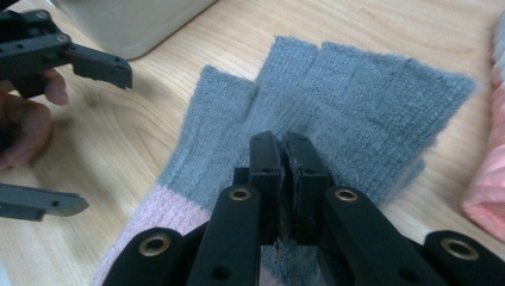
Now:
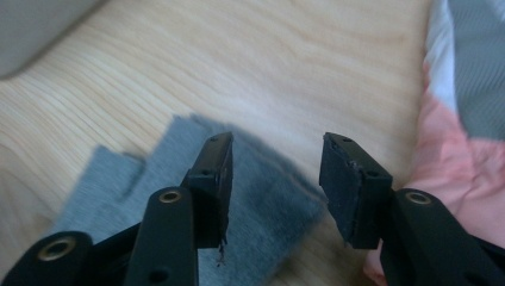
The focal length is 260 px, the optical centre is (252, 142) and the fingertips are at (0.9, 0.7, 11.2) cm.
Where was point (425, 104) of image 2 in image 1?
[497, 98]
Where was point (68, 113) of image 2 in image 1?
[188, 89]
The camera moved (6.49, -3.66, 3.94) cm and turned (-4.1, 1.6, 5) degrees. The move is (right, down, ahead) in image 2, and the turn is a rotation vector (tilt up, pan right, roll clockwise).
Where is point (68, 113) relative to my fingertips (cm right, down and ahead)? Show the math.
Same point in image 1: (188, 89)
Lens distortion: small
With the camera's turn undone = (188, 89) rotated by (4.1, -1.6, -5) degrees = (174, 75)
Shift in x = 174 - 68 = 106 px
Pixels from centre = 174 - 252 = -78 px
Depth = (focal length * move right - pixels from centre * move ahead) / shift = (260 * 6.49 - (-78) * 3.94) / 106 = (1687.4 - (-307.32)) / 106 = 1994.72 / 106 = 18.8 cm
Right of the camera = (x - centre x) * depth / focal length = (68 - 252) * 18.8 / 260 = -13.3 cm
Down from the camera = (y - centre y) * depth / focal length = (113 - 142) * 18.8 / 260 = -2.1 cm
Offset = (right, down, depth) - fingertips = (-13.3, -2.1, 18.8) - (0.9, 0.7, 11.2) = (-14.2, -2.8, 7.6) cm
Between the fingers? no
